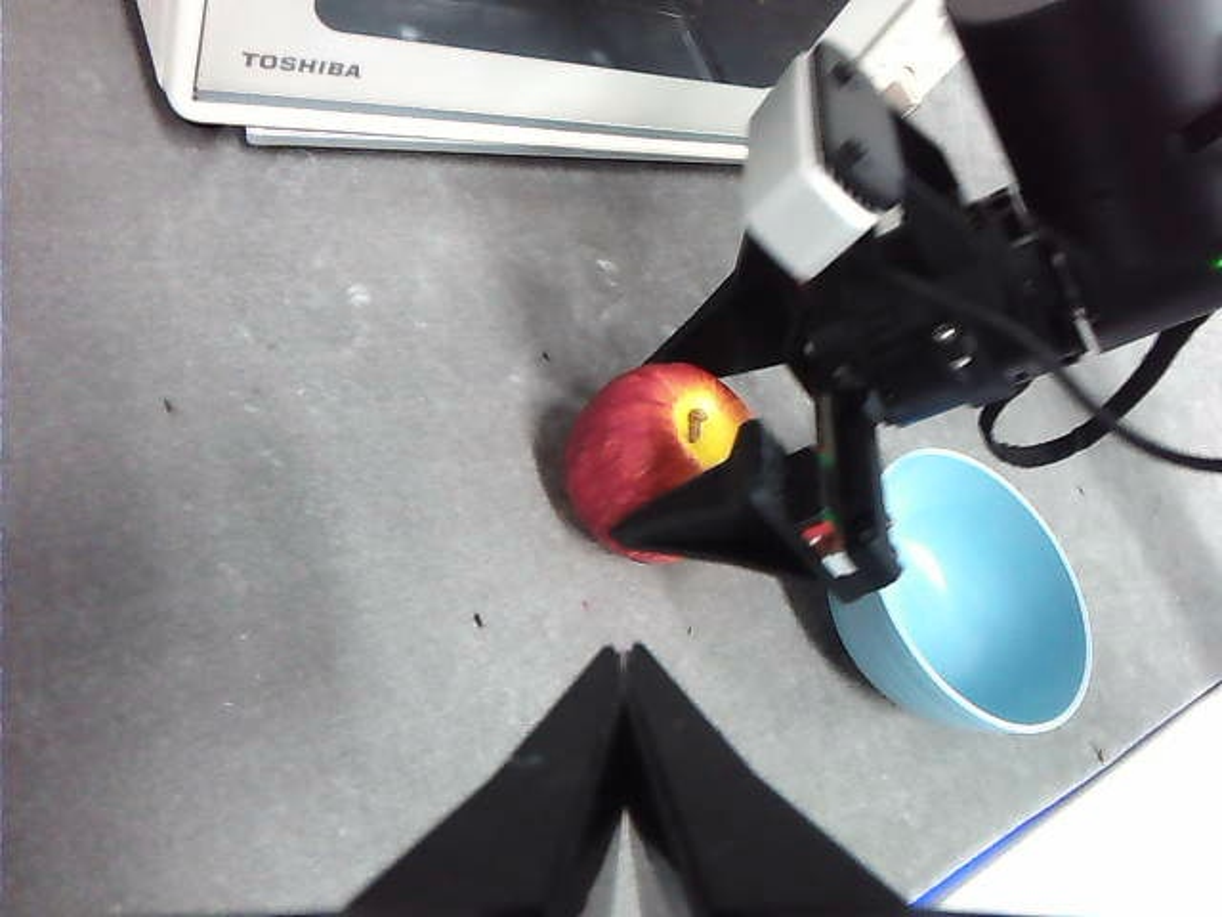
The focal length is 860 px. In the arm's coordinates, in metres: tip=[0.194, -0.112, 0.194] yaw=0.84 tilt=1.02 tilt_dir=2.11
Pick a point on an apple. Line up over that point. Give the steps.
Apple: at (663, 421)
Where the gripper would land: (367, 871)
Error right in the picture ≈ 0.066 m
Error up in the picture ≈ 0.139 m
Picture right, in the arm's axes = (cos(yaw), sin(yaw)) = (cos(0.84), sin(0.84)) = (0.667, 0.745)
Picture up, in the arm's axes = (-sin(yaw), cos(yaw)) = (-0.745, 0.667)
Move = error right * picture right + error up * picture up = 0.066 * (0.667, 0.745) + 0.139 * (-0.745, 0.667) = (-0.060, 0.142) m
Goal = tip + move = (0.194, -0.112) + (-0.060, 0.142) = (0.134, 0.030) m
Distance to move = sqrt((-0.060)^2 + 0.142^2) = 0.154 m
Lined up before the move (within 0.02 m)? 0.154 >= 0.02, so no
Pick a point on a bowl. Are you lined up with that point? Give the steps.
Bowl: at (978, 639)
Where the gripper would land: (367, 871)
Error right in the picture ≈ 0.260 m
Error up in the picture ≈ 0.112 m
Picture right, in the arm's axes = (cos(yaw), sin(yaw)) = (cos(0.84), sin(0.84)) = (0.667, 0.745)
Picture up, in the arm's axes = (-sin(yaw), cos(yaw)) = (-0.745, 0.667)
Move = error right * picture right + error up * picture up = 0.260 * (0.667, 0.745) + 0.112 * (-0.745, 0.667) = (0.090, 0.268) m
Goal = tip + move = (0.194, -0.112) + (0.090, 0.268) = (0.284, 0.156) m
Distance to move = sqrt(0.090^2 + 0.268^2) = 0.283 m
Lined up (within 0.02 m)? 0.283 >= 0.02, so no
